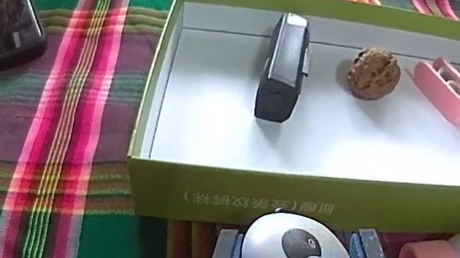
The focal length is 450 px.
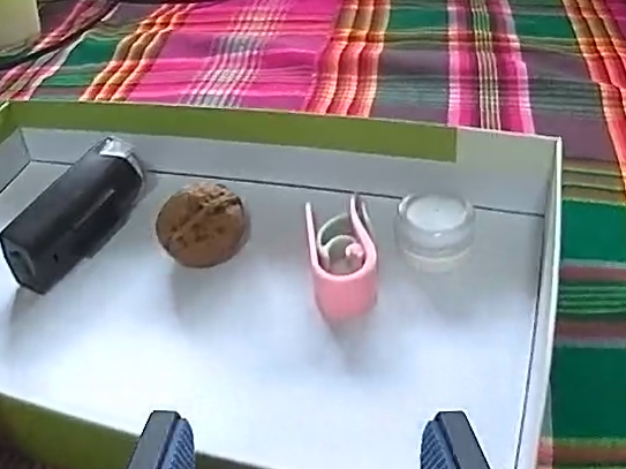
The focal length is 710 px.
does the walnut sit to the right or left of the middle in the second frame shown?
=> left
